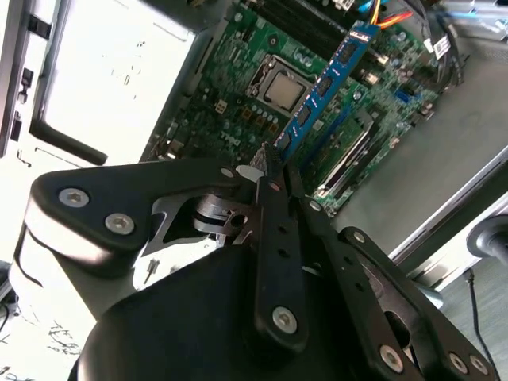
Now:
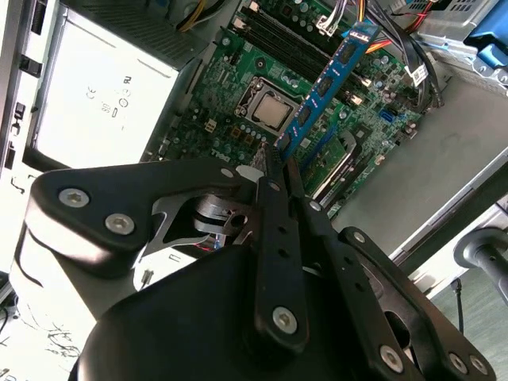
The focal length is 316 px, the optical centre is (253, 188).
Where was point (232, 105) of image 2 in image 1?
[243, 85]
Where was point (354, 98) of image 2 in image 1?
[370, 76]
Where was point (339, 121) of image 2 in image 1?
[353, 101]
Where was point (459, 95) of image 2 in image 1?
[480, 73]
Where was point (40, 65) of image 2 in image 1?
[49, 26]
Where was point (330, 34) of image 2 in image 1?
[347, 8]
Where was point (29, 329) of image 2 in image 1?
[30, 326]
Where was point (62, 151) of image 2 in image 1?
[70, 122]
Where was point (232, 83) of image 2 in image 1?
[244, 62]
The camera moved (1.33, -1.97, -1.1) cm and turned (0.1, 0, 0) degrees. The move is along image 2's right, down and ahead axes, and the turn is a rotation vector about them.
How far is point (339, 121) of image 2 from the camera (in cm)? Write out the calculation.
Same point in image 1: (353, 101)
Lens distortion: small
With the camera's turn undone = (353, 101) rotated by (-0.1, 0, 0) degrees = (353, 102)
Disparity in y = 102 − 121 = -19 px
Pixels from centre = 102 − 188 = -86 px
Depth = (focal length × move down − pixels from centre × move ahead) ÷ disparity = (316 × (-1.97) − (-86) × (-1.1)) ÷ (-19) = (-622.52 − 94.6) ÷ (-19) = -717.12 ÷ (-19) = 37.7 cm
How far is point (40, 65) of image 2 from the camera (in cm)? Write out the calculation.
Same point in image 1: (49, 26)
Lens distortion: small
With the camera's turn undone = (49, 26) rotated by (-0.1, 0, 0) degrees = (49, 27)
Disparity in y = 27 − 65 = -38 px
Pixels from centre = 27 − 188 = -161 px
Depth = (focal length × move down − pixels from centre × move ahead) ÷ disparity = (316 × (-1.97) − (-161) × (-1.1)) ÷ (-38) = (-622.52 − 177.1) ÷ (-38) = -799.62 ÷ (-38) = 21.0 cm
